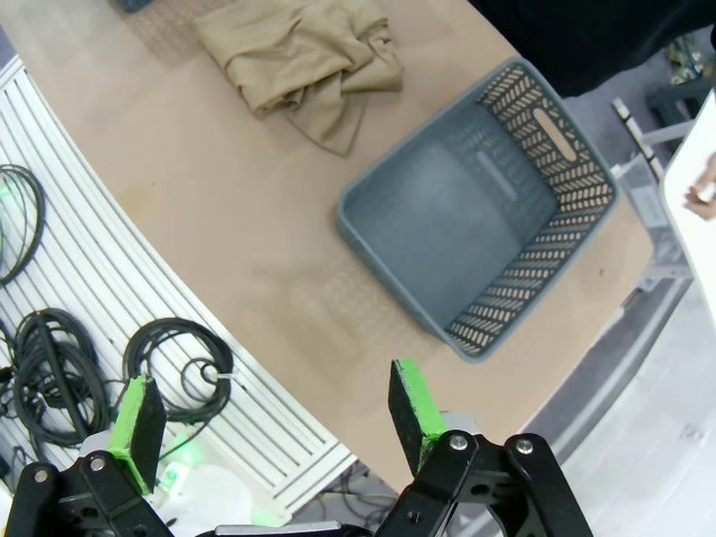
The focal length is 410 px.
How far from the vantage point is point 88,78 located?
1.480ft

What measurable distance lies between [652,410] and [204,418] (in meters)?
1.636

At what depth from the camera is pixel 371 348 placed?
1.698ft

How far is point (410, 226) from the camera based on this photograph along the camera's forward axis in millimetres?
524

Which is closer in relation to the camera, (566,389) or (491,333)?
(491,333)

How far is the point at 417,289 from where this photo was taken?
524 mm

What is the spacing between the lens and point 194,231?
1.581 ft

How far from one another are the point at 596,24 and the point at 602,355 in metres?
1.546

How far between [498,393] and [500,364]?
4.4cm

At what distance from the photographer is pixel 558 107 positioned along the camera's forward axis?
430 mm

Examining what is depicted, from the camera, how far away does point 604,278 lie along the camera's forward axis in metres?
0.574

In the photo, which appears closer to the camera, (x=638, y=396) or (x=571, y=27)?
(x=571, y=27)

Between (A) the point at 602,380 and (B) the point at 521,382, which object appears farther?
(A) the point at 602,380

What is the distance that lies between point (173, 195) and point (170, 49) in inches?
8.79

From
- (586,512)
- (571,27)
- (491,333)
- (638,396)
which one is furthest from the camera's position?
(638,396)

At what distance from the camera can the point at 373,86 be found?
494 millimetres

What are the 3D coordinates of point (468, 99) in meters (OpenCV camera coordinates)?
(0.134, -0.218, 0.447)

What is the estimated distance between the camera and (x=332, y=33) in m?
0.457

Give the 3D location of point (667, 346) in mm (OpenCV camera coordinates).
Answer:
(1436, 315, 1467)

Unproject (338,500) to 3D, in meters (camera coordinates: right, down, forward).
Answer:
(-0.077, 0.873, 1.424)

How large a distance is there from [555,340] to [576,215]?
0.627 feet

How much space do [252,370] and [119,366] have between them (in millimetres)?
240

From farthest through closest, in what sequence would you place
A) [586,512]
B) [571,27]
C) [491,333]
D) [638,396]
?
1. [638,396]
2. [586,512]
3. [571,27]
4. [491,333]
